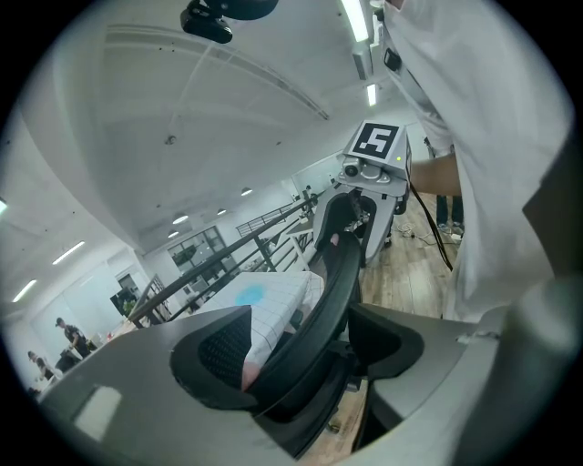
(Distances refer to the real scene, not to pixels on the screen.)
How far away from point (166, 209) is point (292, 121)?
15.991 feet

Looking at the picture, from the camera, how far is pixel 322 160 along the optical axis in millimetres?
5336

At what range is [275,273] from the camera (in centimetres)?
96.4

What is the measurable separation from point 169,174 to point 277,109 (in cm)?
306.9

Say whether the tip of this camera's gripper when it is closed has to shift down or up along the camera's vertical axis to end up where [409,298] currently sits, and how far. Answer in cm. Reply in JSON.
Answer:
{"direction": "down", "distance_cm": 56.2}

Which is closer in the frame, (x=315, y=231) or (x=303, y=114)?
(x=315, y=231)

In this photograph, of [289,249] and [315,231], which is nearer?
[315,231]

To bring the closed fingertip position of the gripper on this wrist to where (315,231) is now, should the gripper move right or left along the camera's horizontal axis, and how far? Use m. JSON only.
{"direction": "right", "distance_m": 0.026}

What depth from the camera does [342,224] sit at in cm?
23.0

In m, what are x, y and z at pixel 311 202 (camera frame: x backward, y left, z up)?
(-2.818, -0.369, 0.613)

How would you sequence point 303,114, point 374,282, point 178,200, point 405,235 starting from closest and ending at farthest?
point 374,282, point 405,235, point 303,114, point 178,200

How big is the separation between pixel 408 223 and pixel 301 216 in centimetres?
194.2

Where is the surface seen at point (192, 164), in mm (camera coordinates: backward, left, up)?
(-2833, 2555, 1719)

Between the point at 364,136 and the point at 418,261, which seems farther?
the point at 418,261

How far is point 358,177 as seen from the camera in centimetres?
18.9

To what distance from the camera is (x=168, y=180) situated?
2713 mm

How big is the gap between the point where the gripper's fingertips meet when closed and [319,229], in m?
0.117

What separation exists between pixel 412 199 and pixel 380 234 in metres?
4.119

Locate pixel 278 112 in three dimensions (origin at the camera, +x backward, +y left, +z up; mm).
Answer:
(-2778, 375, 2975)

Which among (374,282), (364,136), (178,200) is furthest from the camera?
(178,200)

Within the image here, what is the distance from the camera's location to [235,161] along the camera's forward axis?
3814 mm

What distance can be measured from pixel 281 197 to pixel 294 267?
15.164 feet

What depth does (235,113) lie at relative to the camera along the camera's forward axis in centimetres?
220.6

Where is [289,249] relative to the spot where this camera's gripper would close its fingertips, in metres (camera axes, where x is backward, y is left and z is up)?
(-2.252, 0.080, -0.260)

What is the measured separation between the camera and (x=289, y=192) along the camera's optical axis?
6172mm

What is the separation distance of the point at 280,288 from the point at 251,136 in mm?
3910

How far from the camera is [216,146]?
9.178ft
